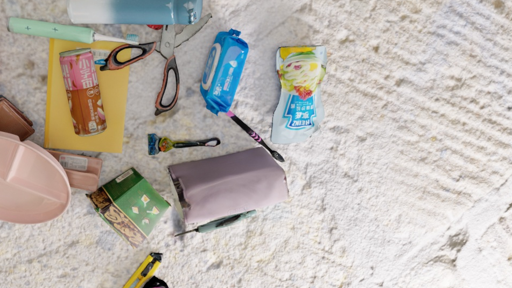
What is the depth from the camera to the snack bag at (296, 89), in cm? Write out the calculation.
Opposite edges: (302, 45), (297, 142)
True size parallel to the image plane: about 18.7 cm
Size in the image = sqrt((302 - 297)^2 + (142 - 45)^2) = 97 px
Focal length: about 490 px
Distance = focal length * true size / size in the image = 490 * 18.7 / 97 = 94.5 cm
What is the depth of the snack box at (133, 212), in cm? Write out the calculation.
Opposite edges: (86, 194), (138, 246)
True size parallel to the image plane: about 13.7 cm
Size in the image = sqrt((138 - 86)^2 + (246 - 194)^2) = 74 px
Distance = focal length * true size / size in the image = 490 * 13.7 / 74 = 90.7 cm
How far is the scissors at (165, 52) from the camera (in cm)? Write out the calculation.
Opposite edges: (100, 69), (211, 15)
True size parallel to the image plane: about 22.0 cm
Size in the image = sqrt((211 - 100)^2 + (69 - 15)^2) = 123 px
Distance = focal length * true size / size in the image = 490 * 22.0 / 123 = 87.6 cm
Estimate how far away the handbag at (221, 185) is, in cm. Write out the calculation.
Opposite edges: (175, 196), (285, 172)
True size parallel to the image plane: about 20.9 cm
Size in the image = sqrt((285 - 175)^2 + (196 - 172)^2) = 113 px
Distance = focal length * true size / size in the image = 490 * 20.9 / 113 = 90.6 cm
